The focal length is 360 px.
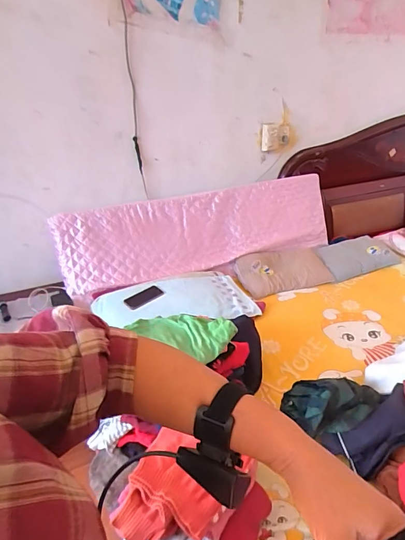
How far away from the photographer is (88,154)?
1693 millimetres

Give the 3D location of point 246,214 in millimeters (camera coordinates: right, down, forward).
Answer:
(232, -295, 1915)

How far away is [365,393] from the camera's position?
1.036m

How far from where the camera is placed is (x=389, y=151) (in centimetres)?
234.8

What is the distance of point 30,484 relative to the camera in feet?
0.797

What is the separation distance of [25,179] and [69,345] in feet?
4.949

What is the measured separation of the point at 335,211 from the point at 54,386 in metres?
2.252

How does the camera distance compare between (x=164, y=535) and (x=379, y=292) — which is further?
(x=379, y=292)

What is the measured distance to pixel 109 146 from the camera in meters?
1.720

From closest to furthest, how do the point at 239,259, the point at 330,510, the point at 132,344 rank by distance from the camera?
the point at 330,510
the point at 132,344
the point at 239,259

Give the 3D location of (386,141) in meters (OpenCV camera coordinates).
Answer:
(1.186, -0.826, 2.325)

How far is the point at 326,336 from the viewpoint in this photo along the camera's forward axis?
1437 mm

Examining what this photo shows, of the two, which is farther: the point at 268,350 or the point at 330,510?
the point at 268,350

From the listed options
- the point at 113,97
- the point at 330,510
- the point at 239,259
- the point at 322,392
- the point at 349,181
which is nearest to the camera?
the point at 330,510

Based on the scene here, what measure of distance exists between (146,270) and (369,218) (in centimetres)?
157.5

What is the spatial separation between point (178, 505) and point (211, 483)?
45.9cm

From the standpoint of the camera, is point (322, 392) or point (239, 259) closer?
point (322, 392)

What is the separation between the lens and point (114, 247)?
169.0 cm

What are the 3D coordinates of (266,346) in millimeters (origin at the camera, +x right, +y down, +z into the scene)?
(247, 297, 1396)

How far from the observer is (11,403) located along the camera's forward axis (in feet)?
0.920

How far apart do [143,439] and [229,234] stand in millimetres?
1166

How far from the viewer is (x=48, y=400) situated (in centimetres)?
30.6

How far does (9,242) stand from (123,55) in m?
0.989
